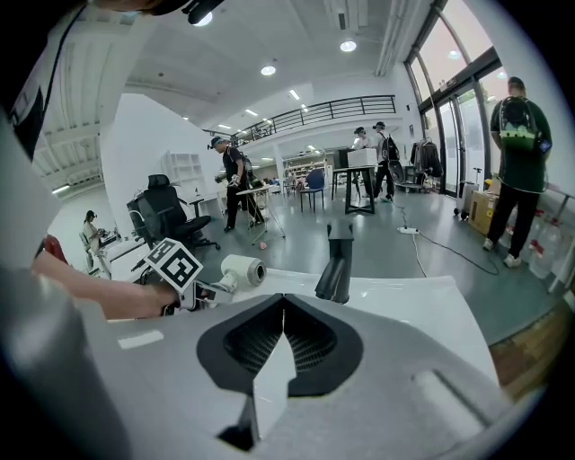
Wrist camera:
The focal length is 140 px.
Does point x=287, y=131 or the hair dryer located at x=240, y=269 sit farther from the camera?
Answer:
I'd go with point x=287, y=131.
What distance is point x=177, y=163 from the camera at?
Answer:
Its depth is about 245 centimeters.
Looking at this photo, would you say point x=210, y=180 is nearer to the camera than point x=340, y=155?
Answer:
No
